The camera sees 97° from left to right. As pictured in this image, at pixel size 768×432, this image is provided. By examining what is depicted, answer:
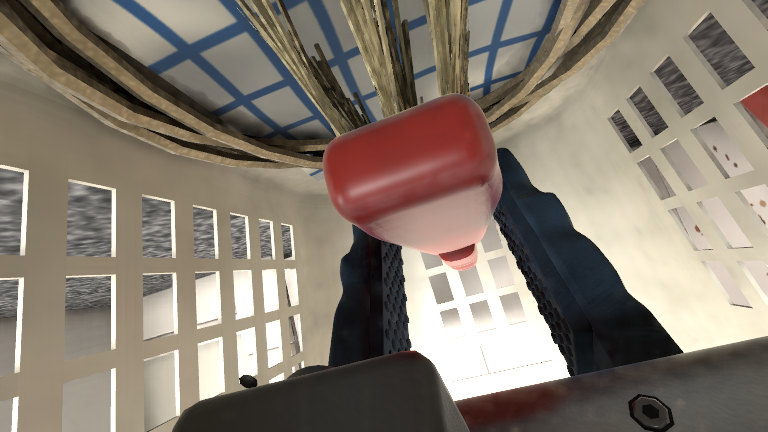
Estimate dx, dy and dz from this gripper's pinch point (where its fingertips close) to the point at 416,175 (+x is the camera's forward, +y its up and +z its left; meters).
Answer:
(-0.086, 0.003, -0.002)

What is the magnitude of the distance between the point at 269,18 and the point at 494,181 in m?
0.06

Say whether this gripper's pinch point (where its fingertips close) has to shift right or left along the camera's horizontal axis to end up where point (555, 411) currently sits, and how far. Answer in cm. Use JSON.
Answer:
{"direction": "right", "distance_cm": 1.9}

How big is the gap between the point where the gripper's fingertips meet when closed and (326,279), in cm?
25.0

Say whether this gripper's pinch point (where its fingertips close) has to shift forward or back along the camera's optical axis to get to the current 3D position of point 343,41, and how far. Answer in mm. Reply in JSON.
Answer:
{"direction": "forward", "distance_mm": 24}

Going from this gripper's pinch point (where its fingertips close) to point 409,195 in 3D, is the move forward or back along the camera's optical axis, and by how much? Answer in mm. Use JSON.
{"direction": "back", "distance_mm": 84}

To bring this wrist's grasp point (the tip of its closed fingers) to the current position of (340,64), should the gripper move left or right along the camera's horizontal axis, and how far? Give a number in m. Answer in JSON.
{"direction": "left", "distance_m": 0.025}

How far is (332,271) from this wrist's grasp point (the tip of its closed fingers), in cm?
25.4

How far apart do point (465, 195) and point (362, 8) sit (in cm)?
4.8

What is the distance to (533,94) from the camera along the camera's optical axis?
23.0 cm

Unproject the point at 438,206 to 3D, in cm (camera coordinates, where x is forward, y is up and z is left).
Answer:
(6.1, 0.2, -1.0)

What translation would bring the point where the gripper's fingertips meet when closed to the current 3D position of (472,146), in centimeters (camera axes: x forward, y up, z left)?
(-8.7, 0.7, -1.0)

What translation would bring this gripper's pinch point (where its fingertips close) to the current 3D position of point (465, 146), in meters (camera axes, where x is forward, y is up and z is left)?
(-0.087, 0.007, -0.009)

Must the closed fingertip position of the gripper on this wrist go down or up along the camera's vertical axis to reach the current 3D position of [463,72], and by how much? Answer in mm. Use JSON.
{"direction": "up", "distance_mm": 37}

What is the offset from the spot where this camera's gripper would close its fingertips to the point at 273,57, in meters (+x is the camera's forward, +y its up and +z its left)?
(0.022, 0.070, 0.054)

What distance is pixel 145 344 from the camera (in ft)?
0.55

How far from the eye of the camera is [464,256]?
17.9 centimetres

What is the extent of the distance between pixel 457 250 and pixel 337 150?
0.14 metres

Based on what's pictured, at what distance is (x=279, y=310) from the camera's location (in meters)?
0.28

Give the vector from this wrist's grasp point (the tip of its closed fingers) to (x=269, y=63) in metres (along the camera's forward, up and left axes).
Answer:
(0.025, 0.069, 0.057)
